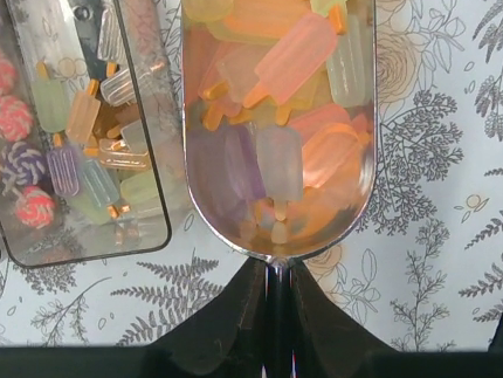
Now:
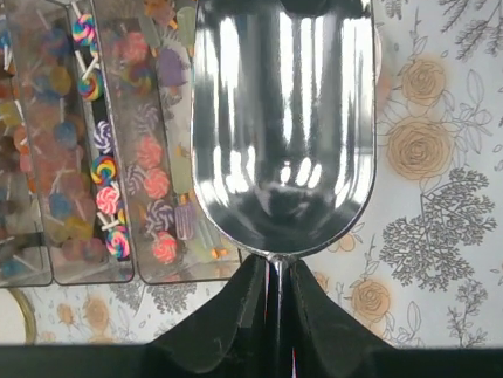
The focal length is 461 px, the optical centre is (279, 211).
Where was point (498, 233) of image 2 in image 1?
[464, 165]
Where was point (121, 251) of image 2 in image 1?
out of view
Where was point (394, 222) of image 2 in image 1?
hidden
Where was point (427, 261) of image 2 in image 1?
[385, 202]
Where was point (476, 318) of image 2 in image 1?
[436, 261]
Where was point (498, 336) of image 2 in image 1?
[458, 277]
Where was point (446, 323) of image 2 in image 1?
[404, 269]
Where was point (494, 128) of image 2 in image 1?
[466, 41]
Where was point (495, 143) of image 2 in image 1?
[467, 60]
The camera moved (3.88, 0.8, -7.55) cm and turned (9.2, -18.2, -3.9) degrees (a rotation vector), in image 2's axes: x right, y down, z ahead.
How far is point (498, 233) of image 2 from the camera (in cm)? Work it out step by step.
Same point in image 1: (464, 165)
Lens distortion: small
Without the rotation = (464, 165) rotated by (-9.2, 18.2, 3.9) degrees = (667, 259)
Shift in x = 667 - 498 = 169 px
Pixels from centre = 667 - 279 = 388 px
Depth = (focal length · move right - pixels from centre · move ahead) / shift = (461 · 3.88 - 388 · (-7.55)) / 169 = (1788.68 - (-2929.4)) / 169 = 4718.08 / 169 = 27.9 cm
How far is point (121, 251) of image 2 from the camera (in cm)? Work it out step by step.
Same point in image 1: out of view, so can't triangulate
Depth by eye ≈ 38.1 cm
